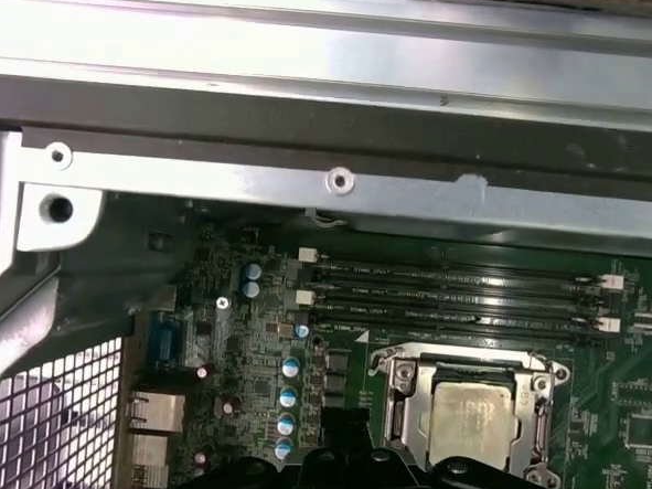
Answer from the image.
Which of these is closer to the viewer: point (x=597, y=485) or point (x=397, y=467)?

The nearer one is point (x=397, y=467).

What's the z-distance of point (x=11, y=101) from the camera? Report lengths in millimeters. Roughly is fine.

Looks like 75 millimetres.

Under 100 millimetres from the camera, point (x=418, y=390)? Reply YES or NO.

NO

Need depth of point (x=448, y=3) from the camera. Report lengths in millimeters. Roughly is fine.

Close to 257 millimetres.

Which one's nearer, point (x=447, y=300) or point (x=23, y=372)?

The closer one is point (x=23, y=372).

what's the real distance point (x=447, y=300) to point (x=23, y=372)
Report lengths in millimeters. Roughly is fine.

approx 180 millimetres

